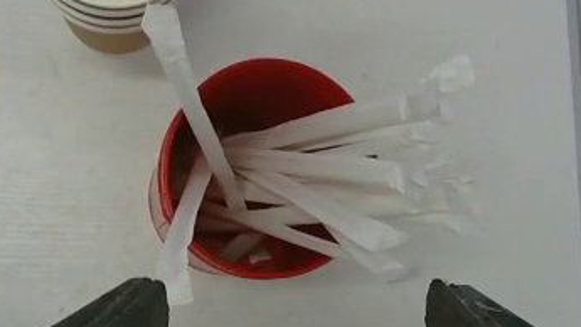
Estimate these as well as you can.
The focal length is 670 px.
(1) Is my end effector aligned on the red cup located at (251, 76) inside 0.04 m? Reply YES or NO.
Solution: NO
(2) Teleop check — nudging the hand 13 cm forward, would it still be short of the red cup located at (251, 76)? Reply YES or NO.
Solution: YES
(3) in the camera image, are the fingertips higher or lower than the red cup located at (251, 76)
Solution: lower
